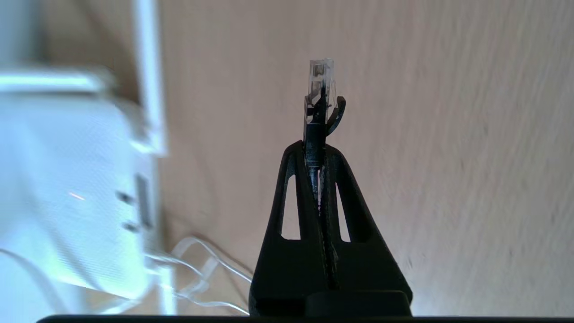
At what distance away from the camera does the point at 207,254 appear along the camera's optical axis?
0.307m

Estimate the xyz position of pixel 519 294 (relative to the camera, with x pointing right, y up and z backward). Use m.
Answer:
(0.197, -0.110, -0.248)

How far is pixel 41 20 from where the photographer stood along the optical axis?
26.9cm

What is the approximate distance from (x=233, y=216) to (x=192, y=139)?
0.083m

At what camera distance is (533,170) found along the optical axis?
21.9 centimetres

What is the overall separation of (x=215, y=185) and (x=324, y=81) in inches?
7.66

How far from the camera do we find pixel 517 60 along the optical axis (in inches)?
7.89

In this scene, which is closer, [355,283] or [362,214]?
[355,283]

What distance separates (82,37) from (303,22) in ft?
0.664

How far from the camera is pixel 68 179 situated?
27.2cm

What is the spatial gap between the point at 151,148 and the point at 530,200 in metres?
0.312

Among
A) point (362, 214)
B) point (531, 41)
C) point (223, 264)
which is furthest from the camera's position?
point (223, 264)

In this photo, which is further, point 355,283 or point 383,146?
point 383,146

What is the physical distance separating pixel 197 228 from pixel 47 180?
0.482ft

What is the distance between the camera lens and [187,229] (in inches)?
11.94

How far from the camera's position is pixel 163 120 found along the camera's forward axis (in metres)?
0.262

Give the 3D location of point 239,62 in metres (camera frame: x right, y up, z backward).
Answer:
(-0.040, 0.085, -0.240)

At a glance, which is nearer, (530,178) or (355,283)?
(355,283)

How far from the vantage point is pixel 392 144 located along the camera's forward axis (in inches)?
9.24

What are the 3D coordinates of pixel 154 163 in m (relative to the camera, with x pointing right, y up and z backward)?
(-0.129, 0.002, -0.282)

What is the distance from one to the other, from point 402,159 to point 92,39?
0.291m

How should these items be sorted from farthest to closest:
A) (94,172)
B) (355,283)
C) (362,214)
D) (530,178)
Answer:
(94,172)
(530,178)
(362,214)
(355,283)

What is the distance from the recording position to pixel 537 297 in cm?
24.5
